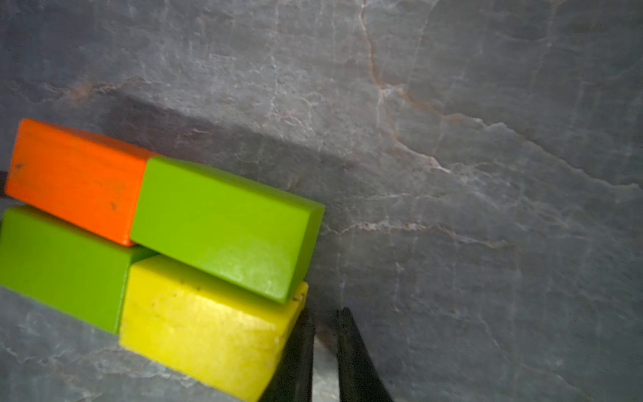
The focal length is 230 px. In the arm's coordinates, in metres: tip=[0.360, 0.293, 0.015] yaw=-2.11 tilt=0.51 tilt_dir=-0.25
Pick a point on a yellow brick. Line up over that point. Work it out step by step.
Yellow brick: pixel (208, 324)
Going straight down, the gripper lands at: (324, 320)
Offset right in the image ≈ -0.034 m
Offset up in the image ≈ 0.011 m
Image right, in the arm's axes = (cos(yaw), sin(yaw)) = (cos(-2.11), sin(-2.11)) = (-0.513, -0.858)
Image up, in the arm's axes = (-sin(yaw), cos(yaw)) = (0.858, -0.513)
Move = offset right × image right + offset up × image up = -0.034 × (-0.513, -0.858) + 0.011 × (0.858, -0.513) = (0.027, 0.024) m
Target = tip + move = (0.360, 0.293) + (0.027, 0.024) = (0.387, 0.317) m
Distance to move = √(0.027² + 0.024²) = 0.036 m
Lined up already (within 0.02 m)? 0.036 ≥ 0.02, so no
